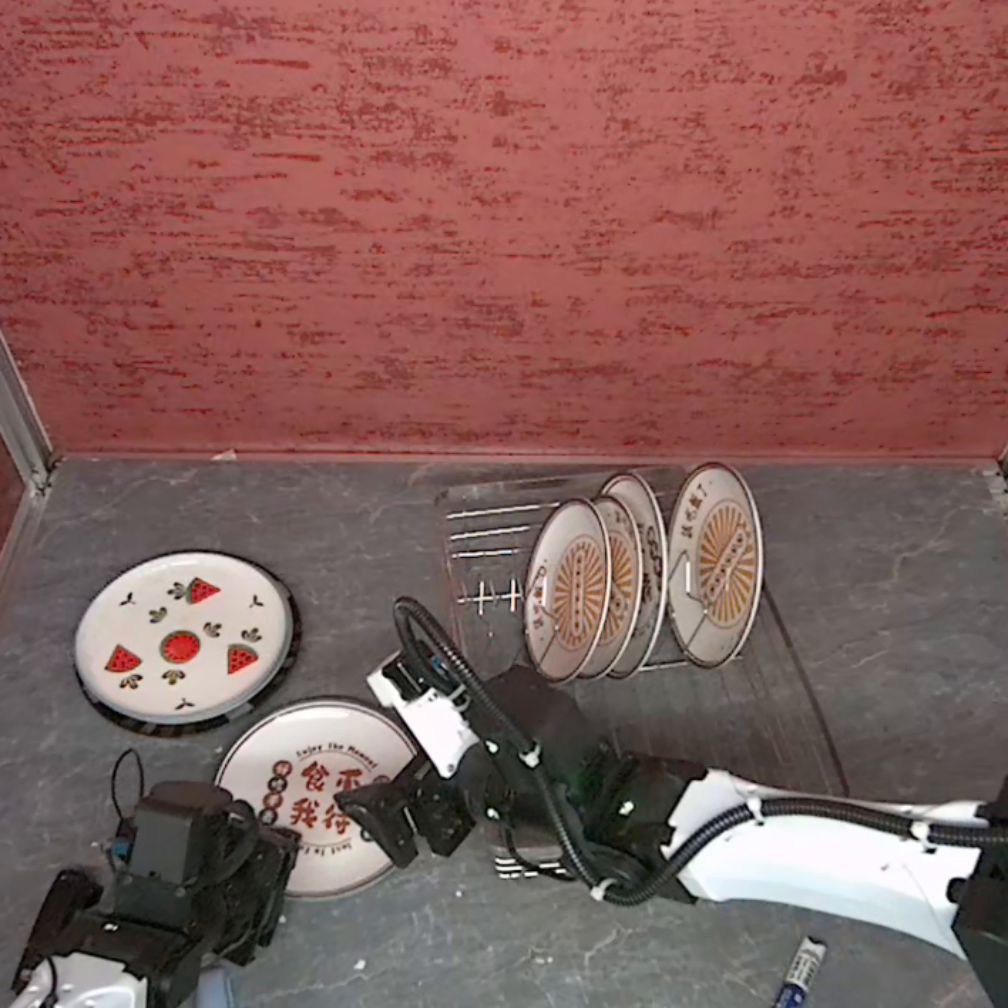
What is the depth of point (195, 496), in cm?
121.6
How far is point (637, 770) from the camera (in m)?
0.672
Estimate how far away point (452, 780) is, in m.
0.734
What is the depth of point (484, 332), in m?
1.136
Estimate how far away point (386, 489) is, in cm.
122.8
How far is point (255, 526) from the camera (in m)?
1.187
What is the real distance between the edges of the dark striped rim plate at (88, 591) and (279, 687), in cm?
23.1
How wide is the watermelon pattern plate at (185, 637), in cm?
22.1
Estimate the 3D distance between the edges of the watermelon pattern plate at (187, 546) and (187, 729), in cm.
21.3
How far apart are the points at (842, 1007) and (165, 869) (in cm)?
55.4
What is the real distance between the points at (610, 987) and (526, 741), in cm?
34.7
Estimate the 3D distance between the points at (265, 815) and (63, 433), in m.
0.599
